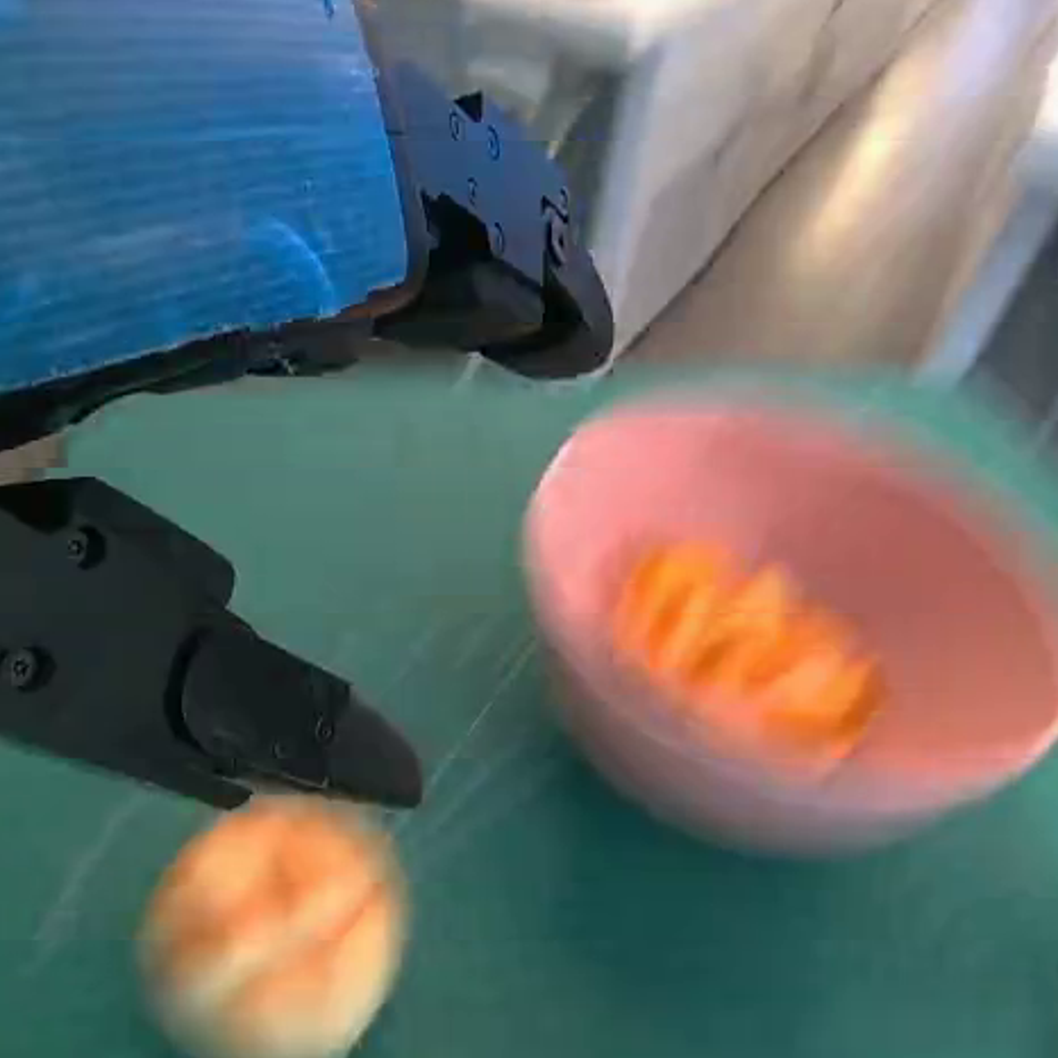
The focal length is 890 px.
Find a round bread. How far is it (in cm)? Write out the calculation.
Position in the image: (275, 936)
Opposite edges: (137, 941), (405, 941)
Size in pixels = 405 − 137 = 268 px
Real size ≈ 8.0 cm
Depth = focal length × real size ÷ size in pixels = 890 × 8.0 ÷ 268 = 26.6 cm
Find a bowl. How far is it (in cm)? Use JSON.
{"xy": [954, 598], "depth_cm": 33.9}
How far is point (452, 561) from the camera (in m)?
0.440
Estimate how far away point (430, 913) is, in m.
0.312
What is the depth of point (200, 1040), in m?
0.248
